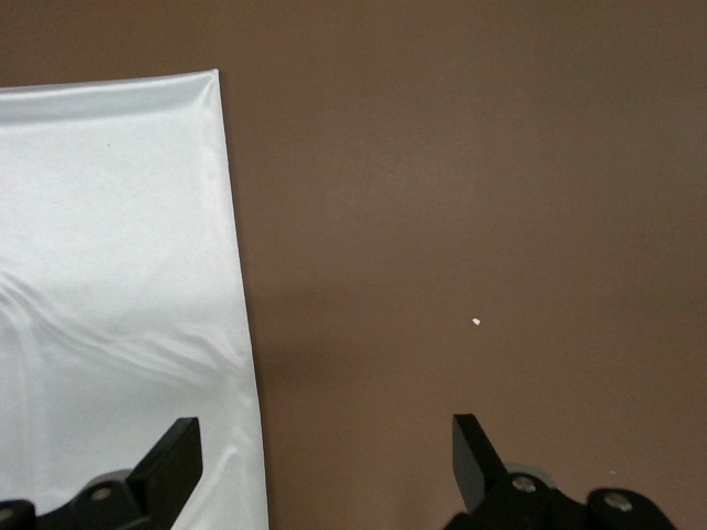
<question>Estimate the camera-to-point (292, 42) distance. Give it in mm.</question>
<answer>539 millimeters</answer>
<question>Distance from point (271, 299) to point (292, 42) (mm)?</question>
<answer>330 millimeters</answer>
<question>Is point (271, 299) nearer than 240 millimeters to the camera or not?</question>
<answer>no</answer>
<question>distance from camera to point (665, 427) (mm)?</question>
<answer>588 millimeters</answer>
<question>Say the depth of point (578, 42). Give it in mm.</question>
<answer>547 millimeters</answer>
